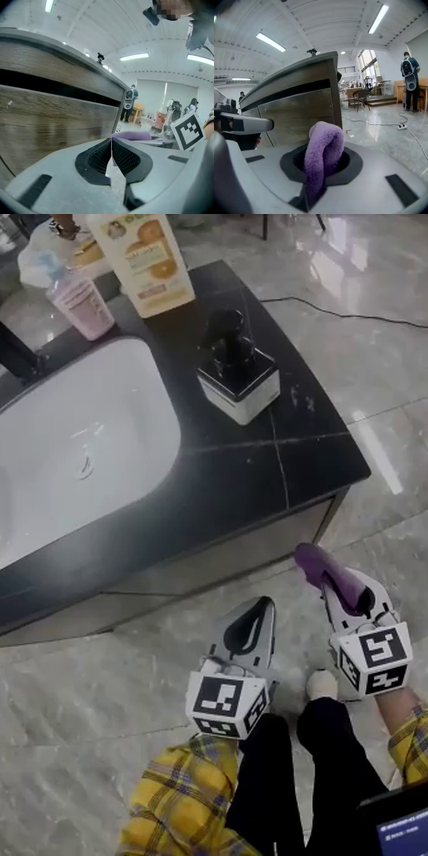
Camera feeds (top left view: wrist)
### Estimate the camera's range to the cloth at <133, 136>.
~16.3cm

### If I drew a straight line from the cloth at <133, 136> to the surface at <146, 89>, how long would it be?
~373.0cm

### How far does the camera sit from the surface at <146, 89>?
~305.0cm

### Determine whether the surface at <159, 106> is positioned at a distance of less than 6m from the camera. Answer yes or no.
Yes

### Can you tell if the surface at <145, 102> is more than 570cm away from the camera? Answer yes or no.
No

